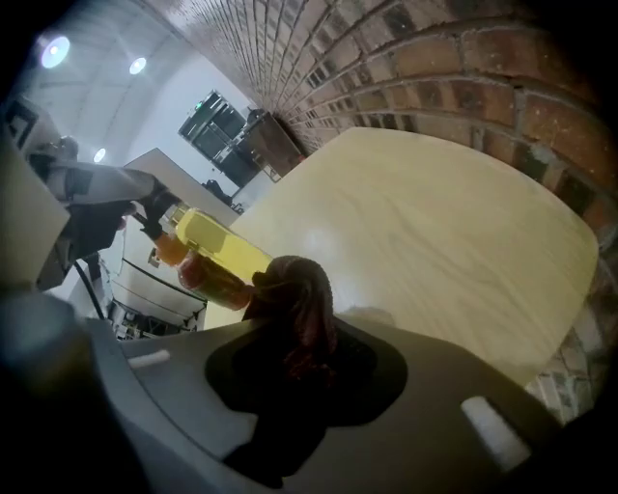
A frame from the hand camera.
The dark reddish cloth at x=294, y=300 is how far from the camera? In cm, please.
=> The dark reddish cloth at x=294, y=300 sits about 9.3 cm away.
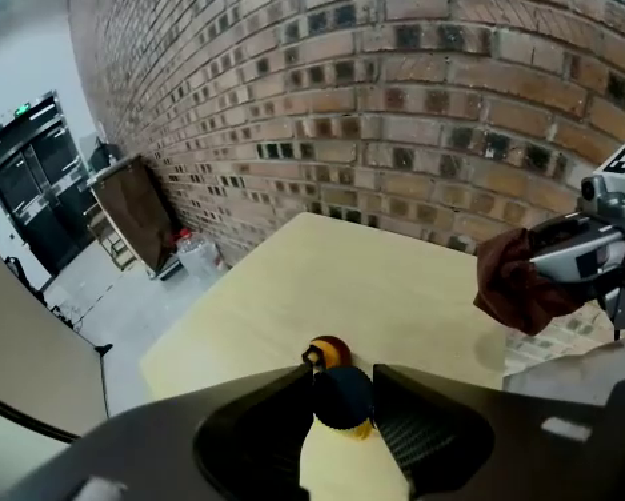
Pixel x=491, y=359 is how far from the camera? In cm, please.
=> Pixel x=491, y=359 sits about 22.1 cm away.
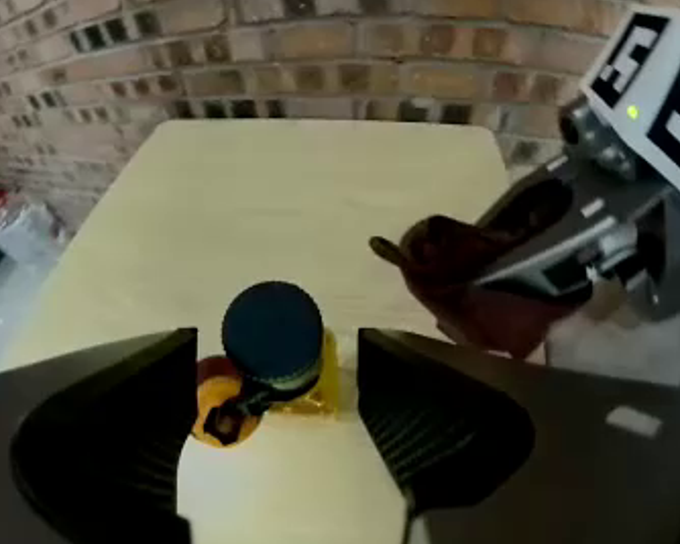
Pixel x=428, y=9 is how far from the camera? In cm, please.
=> Pixel x=428, y=9 sits about 29.4 cm away.
